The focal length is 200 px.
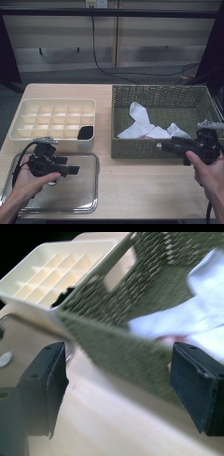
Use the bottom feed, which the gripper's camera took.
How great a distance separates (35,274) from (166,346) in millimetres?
468

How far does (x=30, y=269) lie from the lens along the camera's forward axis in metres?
0.546

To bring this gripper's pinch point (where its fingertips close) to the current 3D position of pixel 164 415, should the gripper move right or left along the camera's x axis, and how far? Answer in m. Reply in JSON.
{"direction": "right", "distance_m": 0.060}

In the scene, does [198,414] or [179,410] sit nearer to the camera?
[198,414]

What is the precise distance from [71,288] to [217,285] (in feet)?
0.803

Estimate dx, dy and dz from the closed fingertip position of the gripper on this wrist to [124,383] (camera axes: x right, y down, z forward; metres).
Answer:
(0.015, 0.050, 0.174)

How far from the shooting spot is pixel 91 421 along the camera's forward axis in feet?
0.887

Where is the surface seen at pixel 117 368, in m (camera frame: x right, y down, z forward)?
(0.006, 0.033, 0.271)

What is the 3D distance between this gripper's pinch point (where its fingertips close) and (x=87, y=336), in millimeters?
132

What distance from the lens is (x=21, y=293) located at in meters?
0.490

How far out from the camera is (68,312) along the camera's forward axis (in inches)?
10.15

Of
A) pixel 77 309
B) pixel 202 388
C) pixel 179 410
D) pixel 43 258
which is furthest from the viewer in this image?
pixel 43 258

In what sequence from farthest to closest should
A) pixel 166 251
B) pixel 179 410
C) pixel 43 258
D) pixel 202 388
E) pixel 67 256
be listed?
pixel 43 258 > pixel 67 256 > pixel 166 251 > pixel 179 410 > pixel 202 388

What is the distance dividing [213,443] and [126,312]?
225 mm

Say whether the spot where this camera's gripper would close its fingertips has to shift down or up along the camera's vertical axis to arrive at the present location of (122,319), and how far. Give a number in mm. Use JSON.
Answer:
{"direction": "up", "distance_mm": 49}

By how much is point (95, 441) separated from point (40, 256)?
51.3 cm

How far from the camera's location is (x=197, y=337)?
0.868ft

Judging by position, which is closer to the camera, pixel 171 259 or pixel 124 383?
pixel 124 383

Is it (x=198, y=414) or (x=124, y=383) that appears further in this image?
(x=124, y=383)

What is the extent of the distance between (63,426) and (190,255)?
1.163ft

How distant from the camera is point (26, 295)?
48.7 cm

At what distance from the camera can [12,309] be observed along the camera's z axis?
0.542 m

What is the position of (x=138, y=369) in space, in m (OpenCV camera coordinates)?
(0.029, 0.028, 0.227)

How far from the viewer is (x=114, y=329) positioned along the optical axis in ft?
0.626

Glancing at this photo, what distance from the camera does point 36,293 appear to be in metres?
0.461

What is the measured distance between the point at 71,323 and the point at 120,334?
0.256 feet

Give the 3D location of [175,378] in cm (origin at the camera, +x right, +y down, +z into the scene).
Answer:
(3.0, 1.6, 9.7)
